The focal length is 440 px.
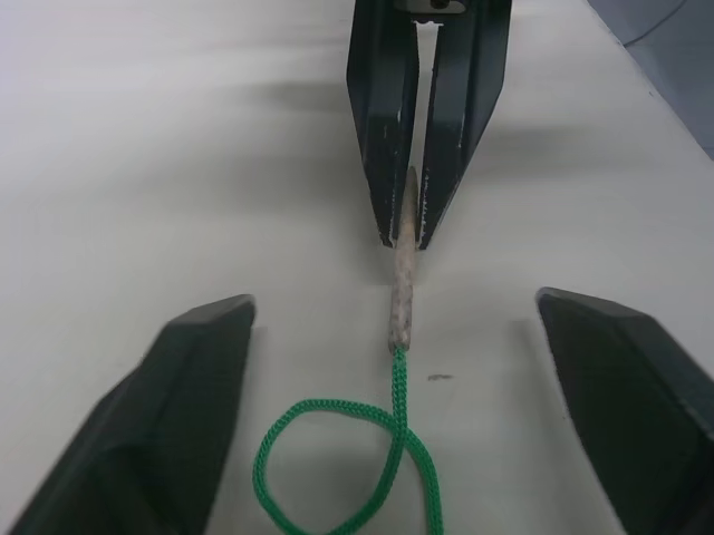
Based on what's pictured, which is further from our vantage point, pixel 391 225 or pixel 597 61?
pixel 597 61

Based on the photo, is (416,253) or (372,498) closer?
(372,498)

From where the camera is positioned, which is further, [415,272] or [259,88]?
[259,88]

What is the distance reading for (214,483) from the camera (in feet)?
0.25

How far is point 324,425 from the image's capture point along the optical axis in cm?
9.6

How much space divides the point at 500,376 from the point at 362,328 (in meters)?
0.03

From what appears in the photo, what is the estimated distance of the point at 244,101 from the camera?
16.3 cm

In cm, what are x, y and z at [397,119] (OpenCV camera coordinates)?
(0.9, -3.4, 10.1)

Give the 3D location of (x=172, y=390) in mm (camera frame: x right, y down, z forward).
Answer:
(-26, 18, 62)

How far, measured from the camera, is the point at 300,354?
0.346 ft

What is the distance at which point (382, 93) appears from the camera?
10.1 centimetres

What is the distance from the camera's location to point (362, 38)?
0.10 m

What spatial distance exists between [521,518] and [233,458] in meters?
0.06

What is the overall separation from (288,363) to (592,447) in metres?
0.07

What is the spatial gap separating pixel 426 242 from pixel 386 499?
58 millimetres

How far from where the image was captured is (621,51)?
0.573 feet

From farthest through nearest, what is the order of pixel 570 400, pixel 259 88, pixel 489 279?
pixel 259 88 > pixel 489 279 > pixel 570 400

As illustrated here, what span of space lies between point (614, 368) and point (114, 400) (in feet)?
0.25

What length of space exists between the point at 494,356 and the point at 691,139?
10.8cm

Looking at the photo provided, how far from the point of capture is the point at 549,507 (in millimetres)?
82

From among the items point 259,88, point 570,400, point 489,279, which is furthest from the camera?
point 259,88

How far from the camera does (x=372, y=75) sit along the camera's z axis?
0.10 meters

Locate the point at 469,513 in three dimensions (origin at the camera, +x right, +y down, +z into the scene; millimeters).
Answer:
(21, 47, 84)
